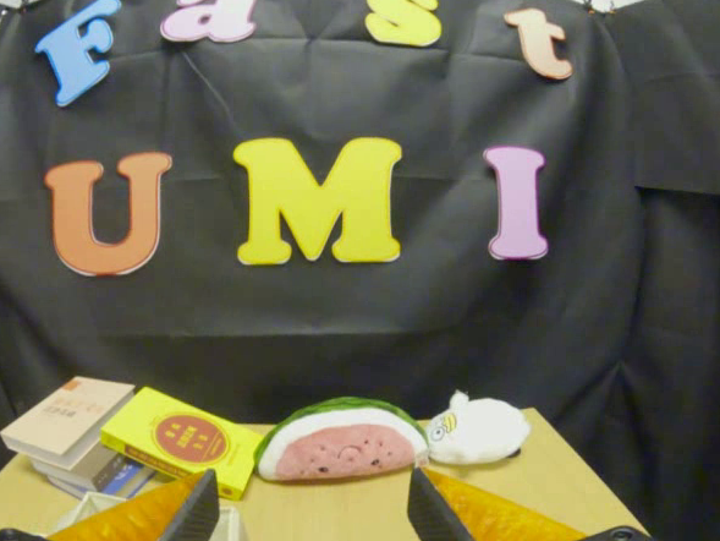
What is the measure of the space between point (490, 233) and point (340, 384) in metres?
0.524

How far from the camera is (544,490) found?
51.6cm

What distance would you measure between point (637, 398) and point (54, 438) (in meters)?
1.364

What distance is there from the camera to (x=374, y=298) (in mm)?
855

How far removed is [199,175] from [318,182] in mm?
255

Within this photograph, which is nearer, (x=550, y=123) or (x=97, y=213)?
(x=97, y=213)

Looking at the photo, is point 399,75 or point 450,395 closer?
point 399,75

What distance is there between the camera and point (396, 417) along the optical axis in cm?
61.7

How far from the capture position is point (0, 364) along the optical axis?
67.7 centimetres

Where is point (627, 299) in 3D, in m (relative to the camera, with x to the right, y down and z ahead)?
(0.770, 0.071, 0.931)

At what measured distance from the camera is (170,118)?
0.742 meters

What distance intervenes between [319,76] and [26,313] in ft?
3.100

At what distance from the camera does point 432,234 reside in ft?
2.790

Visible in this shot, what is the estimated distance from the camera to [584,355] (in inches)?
37.57

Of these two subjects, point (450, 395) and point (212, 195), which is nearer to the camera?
point (212, 195)

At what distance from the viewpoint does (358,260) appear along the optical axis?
0.842 meters

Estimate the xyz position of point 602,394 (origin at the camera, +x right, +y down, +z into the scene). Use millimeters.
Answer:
(747, 404, 970)

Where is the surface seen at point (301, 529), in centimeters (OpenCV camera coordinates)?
(-7.8, 43.7, 45.8)

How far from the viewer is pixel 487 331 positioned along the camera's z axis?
0.909m

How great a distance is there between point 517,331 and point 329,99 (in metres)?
0.759

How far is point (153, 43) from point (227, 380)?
37.71 inches
